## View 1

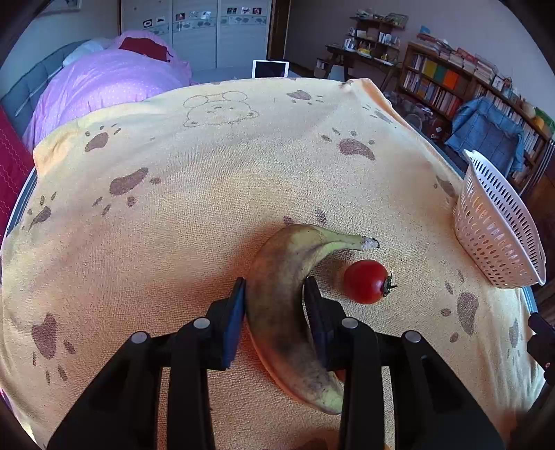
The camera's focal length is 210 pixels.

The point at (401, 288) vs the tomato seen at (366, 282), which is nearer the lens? tomato seen at (366, 282)
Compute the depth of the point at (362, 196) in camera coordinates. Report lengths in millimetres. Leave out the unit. 183
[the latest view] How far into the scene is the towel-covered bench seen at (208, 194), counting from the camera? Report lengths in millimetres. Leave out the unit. 157
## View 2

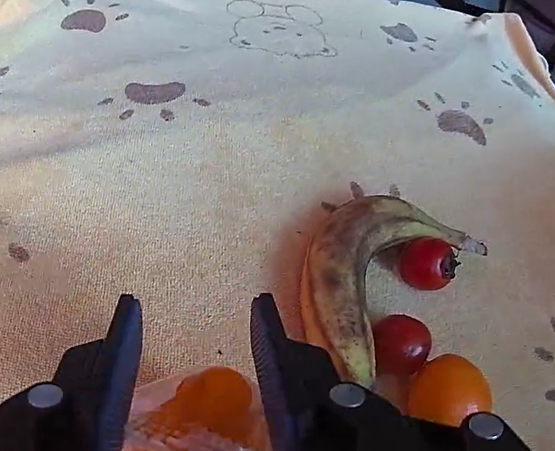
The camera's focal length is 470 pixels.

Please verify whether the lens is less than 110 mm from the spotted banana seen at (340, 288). No
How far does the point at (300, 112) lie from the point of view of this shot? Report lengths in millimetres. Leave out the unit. 314
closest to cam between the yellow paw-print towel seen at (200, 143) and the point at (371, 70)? yellow paw-print towel seen at (200, 143)
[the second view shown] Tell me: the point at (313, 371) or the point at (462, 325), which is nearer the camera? point at (313, 371)
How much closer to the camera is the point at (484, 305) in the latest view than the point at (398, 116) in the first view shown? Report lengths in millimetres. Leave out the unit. 74
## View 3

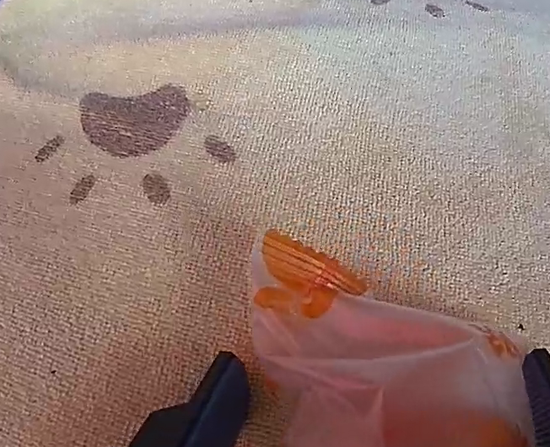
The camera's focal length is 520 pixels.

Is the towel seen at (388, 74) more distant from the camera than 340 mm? No
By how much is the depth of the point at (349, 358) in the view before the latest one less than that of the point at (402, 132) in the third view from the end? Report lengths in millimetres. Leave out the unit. 108
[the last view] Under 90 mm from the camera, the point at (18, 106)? No
